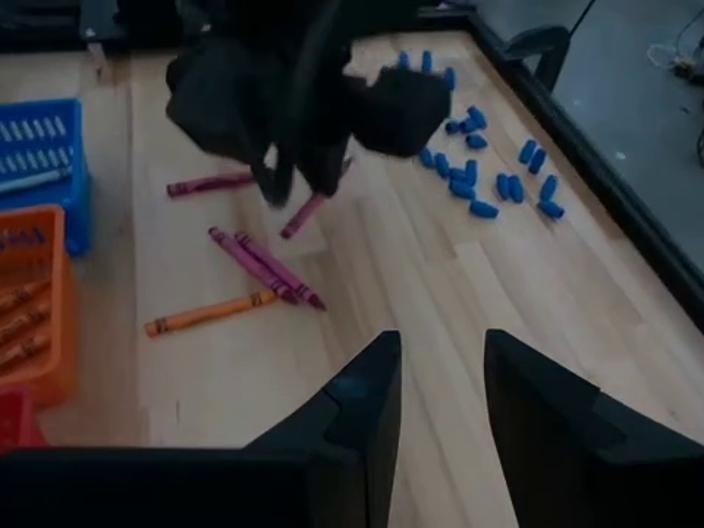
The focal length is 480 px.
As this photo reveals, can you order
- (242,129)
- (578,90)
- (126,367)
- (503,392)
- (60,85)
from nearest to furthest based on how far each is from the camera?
(503,392) < (242,129) < (126,367) < (60,85) < (578,90)

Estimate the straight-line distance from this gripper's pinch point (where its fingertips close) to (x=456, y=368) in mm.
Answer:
215

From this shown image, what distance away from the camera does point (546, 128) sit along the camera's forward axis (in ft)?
1.544

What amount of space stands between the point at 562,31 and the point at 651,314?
0.354 m

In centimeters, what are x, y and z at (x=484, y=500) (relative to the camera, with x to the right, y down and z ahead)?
(7.5, 13.4, 26.1)

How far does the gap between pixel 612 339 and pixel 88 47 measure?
55.1 centimetres

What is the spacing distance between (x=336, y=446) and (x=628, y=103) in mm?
2444

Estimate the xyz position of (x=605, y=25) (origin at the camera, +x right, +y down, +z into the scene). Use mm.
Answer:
(1381, -1304, 2471)

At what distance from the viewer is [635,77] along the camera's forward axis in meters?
2.167

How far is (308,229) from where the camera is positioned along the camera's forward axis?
0.378 metres

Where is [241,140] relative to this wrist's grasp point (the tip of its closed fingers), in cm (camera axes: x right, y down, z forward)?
(-7.4, -8.0, 13.3)

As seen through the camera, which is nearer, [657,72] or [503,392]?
[503,392]

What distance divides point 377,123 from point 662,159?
2002mm

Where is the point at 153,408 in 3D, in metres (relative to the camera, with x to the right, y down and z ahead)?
(-0.115, 0.084, 0.287)

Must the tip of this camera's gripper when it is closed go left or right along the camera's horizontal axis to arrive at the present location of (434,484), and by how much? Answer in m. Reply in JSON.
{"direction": "right", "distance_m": 0.027}

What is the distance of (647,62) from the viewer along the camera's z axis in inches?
88.60

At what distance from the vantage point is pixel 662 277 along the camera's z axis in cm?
36.3

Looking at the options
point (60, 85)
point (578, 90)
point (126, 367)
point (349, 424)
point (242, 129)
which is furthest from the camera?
point (578, 90)

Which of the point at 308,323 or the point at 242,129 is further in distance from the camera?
the point at 308,323

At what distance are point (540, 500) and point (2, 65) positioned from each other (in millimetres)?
594

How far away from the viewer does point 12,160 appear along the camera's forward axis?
38.0 centimetres

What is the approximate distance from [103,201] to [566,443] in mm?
397

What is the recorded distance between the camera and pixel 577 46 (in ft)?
7.614

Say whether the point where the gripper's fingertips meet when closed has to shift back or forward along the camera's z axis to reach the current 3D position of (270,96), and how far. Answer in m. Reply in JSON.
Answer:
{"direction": "forward", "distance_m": 0.141}

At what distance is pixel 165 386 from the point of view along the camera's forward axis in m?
0.296

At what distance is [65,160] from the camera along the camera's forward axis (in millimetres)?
390
